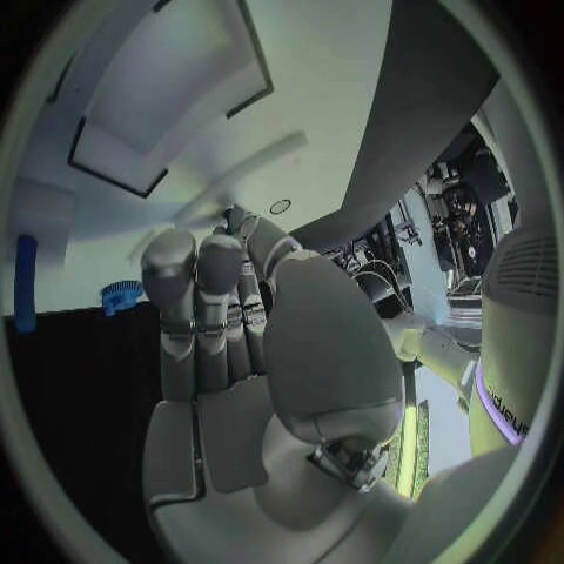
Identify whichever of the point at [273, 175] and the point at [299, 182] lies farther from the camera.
point at [299, 182]

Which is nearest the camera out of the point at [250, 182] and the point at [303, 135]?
point at [303, 135]

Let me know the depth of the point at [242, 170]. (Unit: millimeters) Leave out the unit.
92

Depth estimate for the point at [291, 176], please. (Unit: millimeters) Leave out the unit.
120

